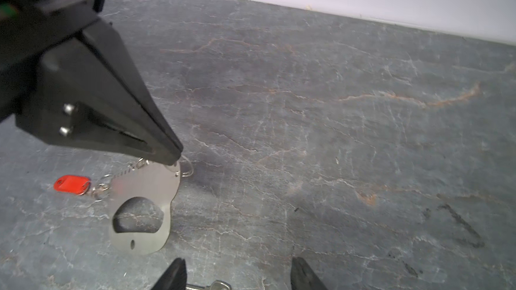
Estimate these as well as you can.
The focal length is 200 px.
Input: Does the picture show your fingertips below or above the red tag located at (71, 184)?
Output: In the picture, the fingertips are below the red tag located at (71, 184).
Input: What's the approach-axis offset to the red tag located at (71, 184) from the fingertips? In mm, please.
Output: 158 mm in the pointing direction.
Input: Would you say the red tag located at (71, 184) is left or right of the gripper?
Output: Left.
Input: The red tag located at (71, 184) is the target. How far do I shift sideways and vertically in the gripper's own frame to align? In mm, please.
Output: Move the gripper 218 mm to the left and 61 mm down.
